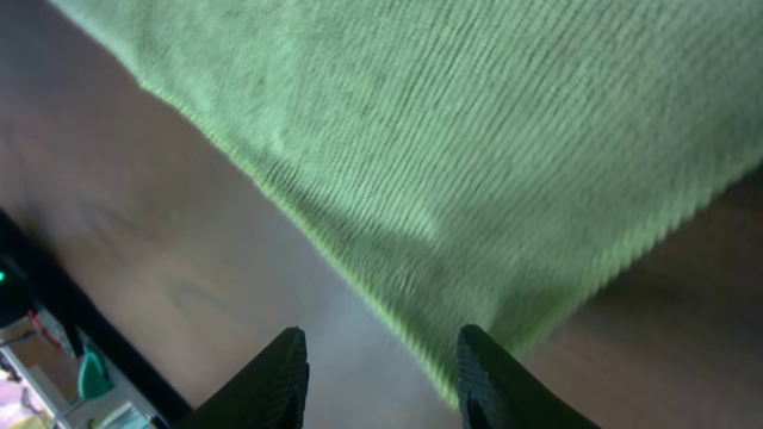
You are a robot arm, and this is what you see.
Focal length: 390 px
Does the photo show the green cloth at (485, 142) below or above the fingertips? above
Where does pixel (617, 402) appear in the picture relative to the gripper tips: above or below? below
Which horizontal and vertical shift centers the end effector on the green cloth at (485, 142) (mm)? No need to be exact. right: 24 / up: 49
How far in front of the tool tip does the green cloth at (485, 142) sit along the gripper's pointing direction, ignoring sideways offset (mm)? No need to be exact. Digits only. 15
